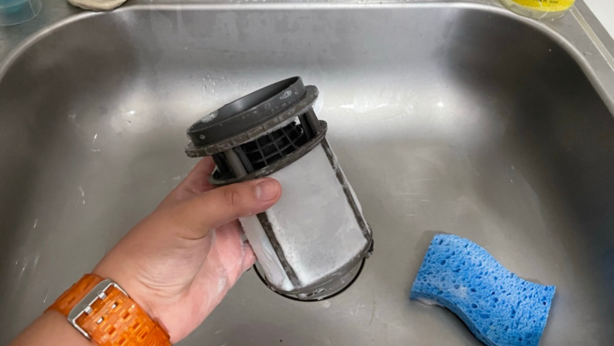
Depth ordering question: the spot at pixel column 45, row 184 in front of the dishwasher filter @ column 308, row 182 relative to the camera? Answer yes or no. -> no
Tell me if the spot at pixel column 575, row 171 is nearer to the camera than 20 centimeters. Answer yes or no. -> no
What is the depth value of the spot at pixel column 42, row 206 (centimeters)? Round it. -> Looks like 41 centimeters.
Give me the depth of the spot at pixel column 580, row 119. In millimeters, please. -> Roughly 393 millimeters.
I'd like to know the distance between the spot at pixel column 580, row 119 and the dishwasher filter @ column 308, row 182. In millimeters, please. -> Roughly 246 millimeters in a straight line.
